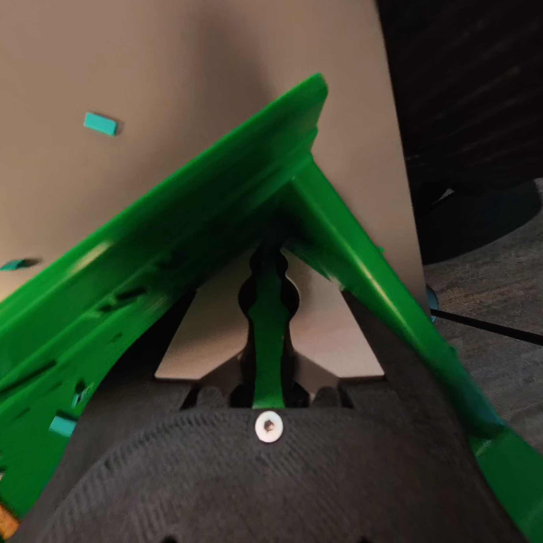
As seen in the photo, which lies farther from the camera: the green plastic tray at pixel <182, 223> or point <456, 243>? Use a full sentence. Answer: Ranking the green plastic tray at pixel <182, 223> and point <456, 243> by depth, the farther comes out as point <456, 243>.
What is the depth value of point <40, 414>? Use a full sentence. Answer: From the viewpoint of this photo, point <40, 414> is 13.8 cm away.
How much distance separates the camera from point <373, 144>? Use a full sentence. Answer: Point <373, 144> lies at roughly 16.7 cm from the camera.
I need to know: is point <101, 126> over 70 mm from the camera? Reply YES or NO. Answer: YES.
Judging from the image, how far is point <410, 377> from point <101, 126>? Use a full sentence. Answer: Point <410, 377> and point <101, 126> are 19.5 cm apart.
